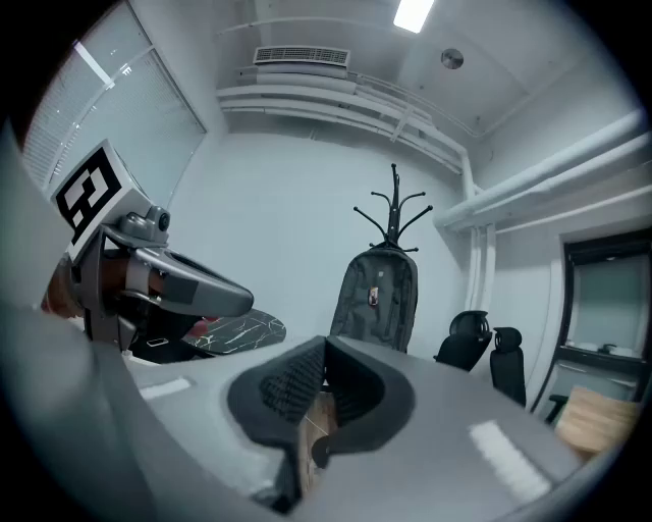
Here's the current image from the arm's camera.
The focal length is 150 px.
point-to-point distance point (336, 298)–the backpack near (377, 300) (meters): 0.79
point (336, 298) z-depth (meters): 1.33
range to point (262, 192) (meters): 1.38
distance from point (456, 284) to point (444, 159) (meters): 1.47
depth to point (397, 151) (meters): 1.57
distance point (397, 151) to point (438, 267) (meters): 1.47
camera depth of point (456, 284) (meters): 1.49
